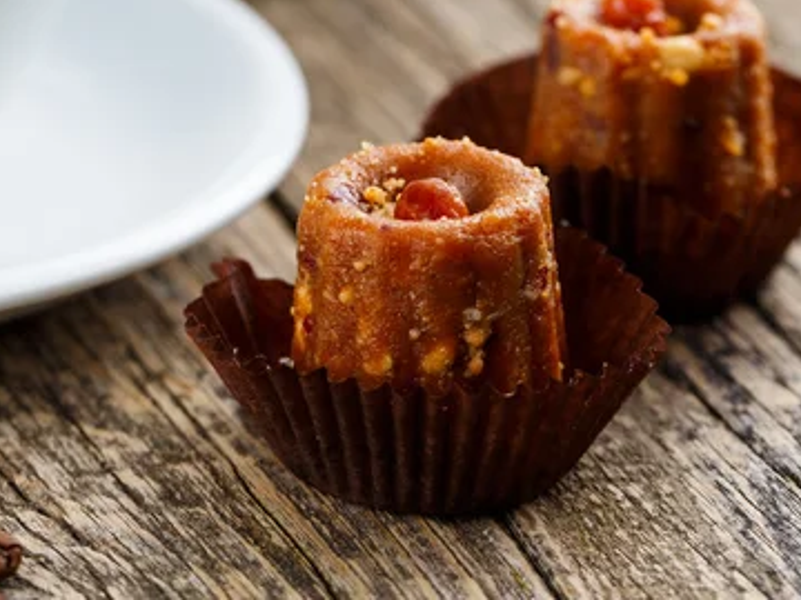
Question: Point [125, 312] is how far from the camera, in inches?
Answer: 16.7 inches

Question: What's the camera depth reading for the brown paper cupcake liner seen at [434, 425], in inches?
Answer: 14.5 inches

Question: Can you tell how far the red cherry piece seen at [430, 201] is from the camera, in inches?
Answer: 14.7 inches

